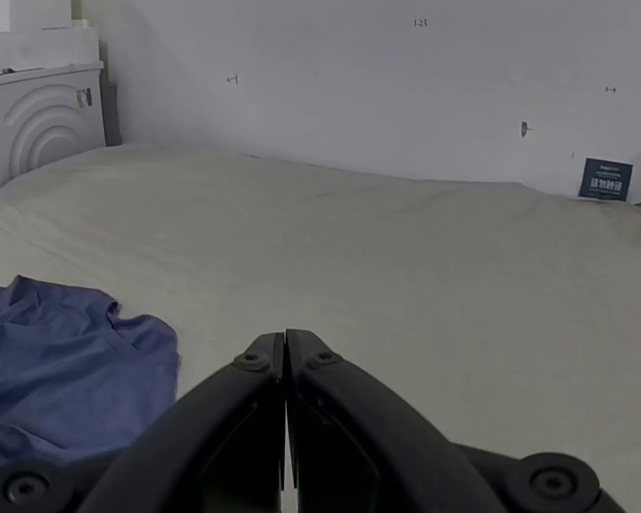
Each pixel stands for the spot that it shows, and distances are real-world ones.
As the crow flies, the spot at (540, 193) to the spot at (520, 259) is 443 millimeters.
The camera is separated from the spot at (482, 101) by 959 millimeters.
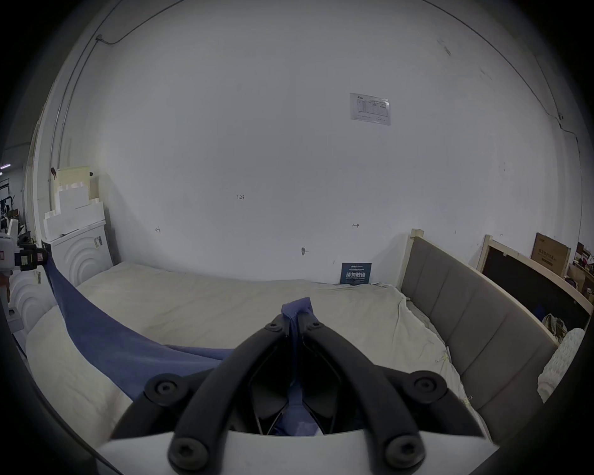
As the crow flies, the spot at (143, 211) to the spot at (227, 232) is 698 millimeters.
The camera is separated from the spot at (269, 192) by 885 millimeters.
